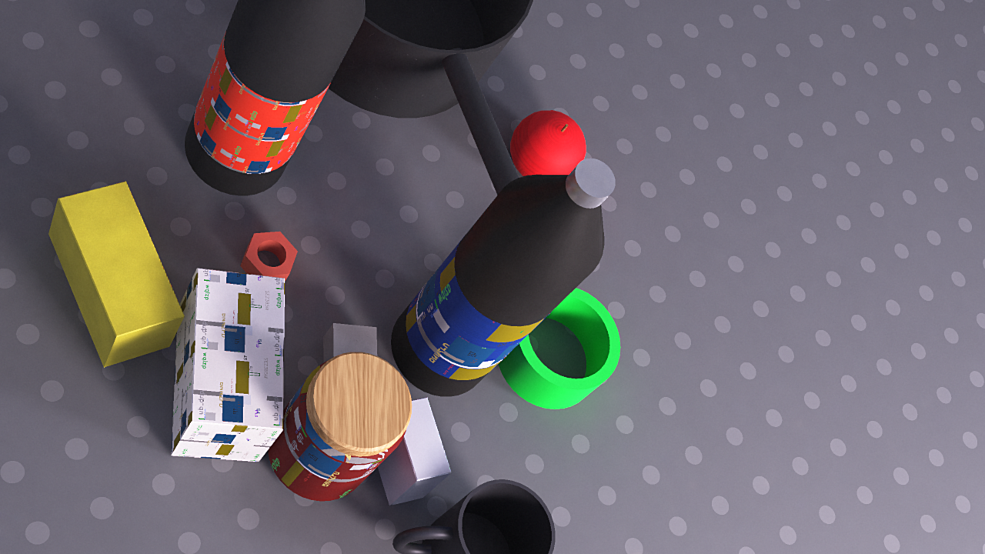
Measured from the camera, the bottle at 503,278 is 105.4 centimetres away.
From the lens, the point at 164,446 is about 113.0 centimetres away.
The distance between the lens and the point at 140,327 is 109.5 centimetres.
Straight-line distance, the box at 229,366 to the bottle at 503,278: 21.6 centimetres.
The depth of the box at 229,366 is 109.2 centimetres.
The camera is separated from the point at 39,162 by 118.9 centimetres.
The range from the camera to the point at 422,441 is 113.6 centimetres.
